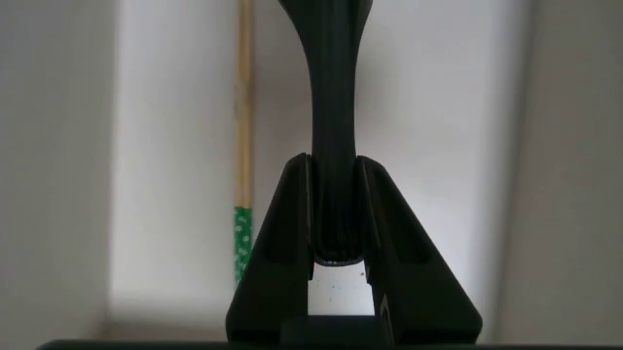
* **the spot at column 111, row 87 range from camera:** 25.4 centimetres
* **measured depth of the spot at column 392, row 116:** 27.7 centimetres
* **the spot at column 392, row 116 → the spot at column 437, row 45 length:** 7.0 centimetres
